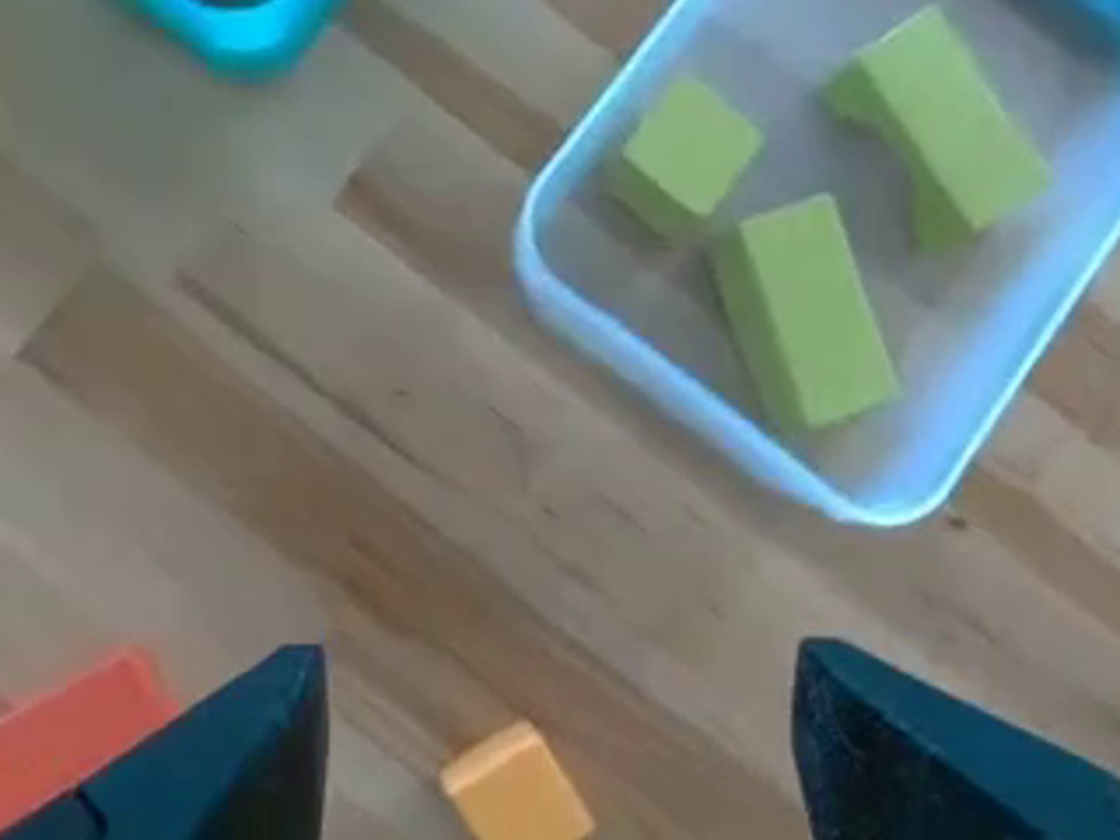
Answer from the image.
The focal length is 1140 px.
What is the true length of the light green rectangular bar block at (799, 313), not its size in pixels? It's 2.4 in long.
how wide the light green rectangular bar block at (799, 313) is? Close to 1.5 in.
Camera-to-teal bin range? The camera is 11.0 in from the teal bin.
